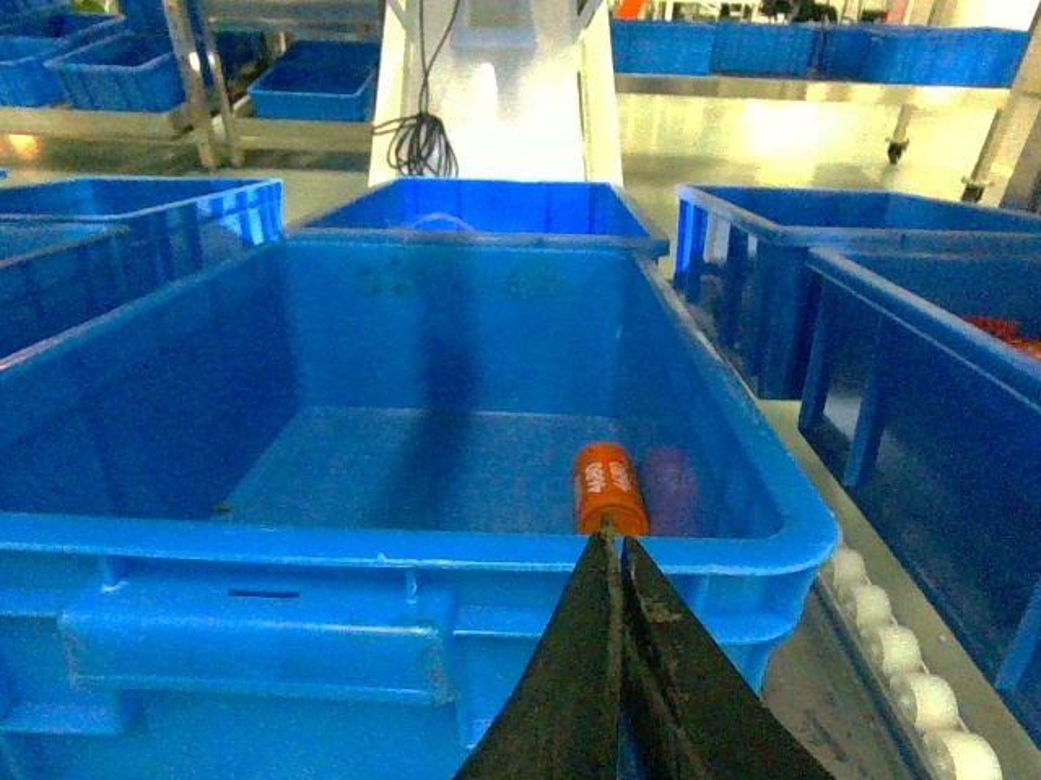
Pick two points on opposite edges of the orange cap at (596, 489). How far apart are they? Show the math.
Real size ~ 4.3 cm
Edges: (574, 491), (637, 488)
Size in pixels = sqrt((637 - 574)**2 + (491 - 488)**2) = 63 px
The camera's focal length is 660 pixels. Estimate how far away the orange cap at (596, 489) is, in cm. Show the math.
Depth = focal length * real size / size in pixels = 660 * 4.3 / 63 = 45.0 cm
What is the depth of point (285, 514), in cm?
46.6
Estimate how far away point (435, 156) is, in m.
1.196
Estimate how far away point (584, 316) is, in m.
0.578
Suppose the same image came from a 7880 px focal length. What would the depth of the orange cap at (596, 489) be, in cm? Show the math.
Depth = focal length * real size / size in pixels = 7880 * 4.3 / 63 = 537.8 cm
